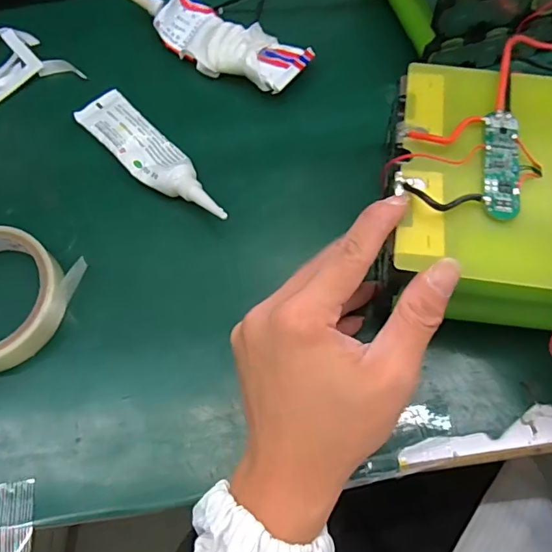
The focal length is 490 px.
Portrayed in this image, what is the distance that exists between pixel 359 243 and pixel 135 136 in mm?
209

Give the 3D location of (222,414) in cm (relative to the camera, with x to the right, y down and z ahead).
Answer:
(-3.1, 8.0, 28.2)

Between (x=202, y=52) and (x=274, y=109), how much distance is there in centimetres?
7.0

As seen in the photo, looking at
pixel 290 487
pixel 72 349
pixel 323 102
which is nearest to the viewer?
pixel 290 487

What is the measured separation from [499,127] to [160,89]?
0.25 m

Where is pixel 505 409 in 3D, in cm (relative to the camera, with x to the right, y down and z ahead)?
(13.0, 7.6, 27.5)

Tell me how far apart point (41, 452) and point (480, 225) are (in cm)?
27.0

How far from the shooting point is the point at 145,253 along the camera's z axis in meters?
0.33

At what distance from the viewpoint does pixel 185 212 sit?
0.34 metres

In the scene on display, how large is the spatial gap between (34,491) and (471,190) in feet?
0.94

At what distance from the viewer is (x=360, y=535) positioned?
398mm

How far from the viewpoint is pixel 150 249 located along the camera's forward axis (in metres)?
0.33

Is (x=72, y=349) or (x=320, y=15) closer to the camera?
(x=72, y=349)

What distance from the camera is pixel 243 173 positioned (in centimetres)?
35.4

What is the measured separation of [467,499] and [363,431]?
26.6cm

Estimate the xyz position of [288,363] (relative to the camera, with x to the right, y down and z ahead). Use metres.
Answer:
(0.005, 0.038, 0.213)

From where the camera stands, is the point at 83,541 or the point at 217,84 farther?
the point at 83,541

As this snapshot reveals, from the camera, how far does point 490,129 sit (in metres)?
0.26

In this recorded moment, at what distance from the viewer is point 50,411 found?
28.7 centimetres

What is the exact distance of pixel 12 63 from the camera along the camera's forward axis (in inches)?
15.71

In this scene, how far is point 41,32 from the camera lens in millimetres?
416

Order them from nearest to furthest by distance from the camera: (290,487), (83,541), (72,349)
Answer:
1. (290,487)
2. (72,349)
3. (83,541)

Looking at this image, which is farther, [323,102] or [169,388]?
[323,102]
